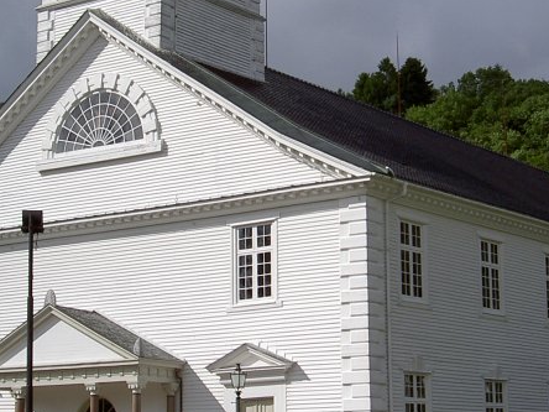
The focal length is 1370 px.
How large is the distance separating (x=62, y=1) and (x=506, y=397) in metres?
15.1

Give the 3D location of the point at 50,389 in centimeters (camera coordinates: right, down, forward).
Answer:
(-535, 436, 3283)

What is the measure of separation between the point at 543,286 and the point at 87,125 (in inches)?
477

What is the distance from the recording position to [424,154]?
1392 inches

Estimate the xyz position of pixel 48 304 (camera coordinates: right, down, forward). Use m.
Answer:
(-5.18, 2.27, 31.57)

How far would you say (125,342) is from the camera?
3069cm

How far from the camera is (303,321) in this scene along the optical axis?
29051 millimetres

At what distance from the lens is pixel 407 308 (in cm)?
2937

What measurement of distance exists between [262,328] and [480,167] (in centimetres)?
1227

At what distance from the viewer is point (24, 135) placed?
34717 millimetres

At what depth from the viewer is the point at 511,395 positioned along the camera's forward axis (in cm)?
3249

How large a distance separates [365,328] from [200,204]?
5.07m

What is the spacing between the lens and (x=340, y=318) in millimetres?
28459

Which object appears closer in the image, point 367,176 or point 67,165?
point 367,176

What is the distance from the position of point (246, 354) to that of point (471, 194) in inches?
258

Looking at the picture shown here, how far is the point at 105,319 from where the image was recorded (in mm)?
31951

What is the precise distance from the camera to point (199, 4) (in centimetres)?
3475

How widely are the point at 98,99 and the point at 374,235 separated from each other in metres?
8.70

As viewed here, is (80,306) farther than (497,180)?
No

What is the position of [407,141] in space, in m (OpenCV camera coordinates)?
(3.52, -1.70, 36.14)

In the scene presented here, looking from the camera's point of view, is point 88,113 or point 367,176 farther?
point 88,113
